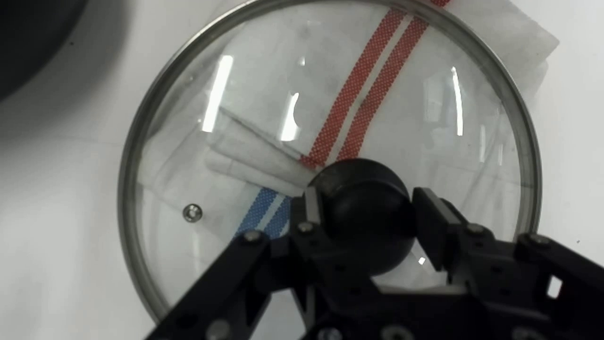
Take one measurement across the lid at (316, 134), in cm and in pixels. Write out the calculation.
True size ~ 22.8 cm
Opposite edges: (120, 179), (517, 90)
Size in pixels = sqrt((517 - 120)**2 + (179 - 90)**2) = 407 px
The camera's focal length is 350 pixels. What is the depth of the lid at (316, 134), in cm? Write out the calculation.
Distance from the camera = focal length * true size / size in pixels = 350 * 22.8 / 407 = 19.6 cm
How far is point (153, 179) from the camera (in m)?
0.198
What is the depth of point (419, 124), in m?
0.195
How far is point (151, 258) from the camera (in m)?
0.202
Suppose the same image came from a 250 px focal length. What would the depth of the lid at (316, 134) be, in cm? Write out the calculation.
Distance from the camera = focal length * true size / size in pixels = 250 * 22.8 / 407 = 14.0 cm
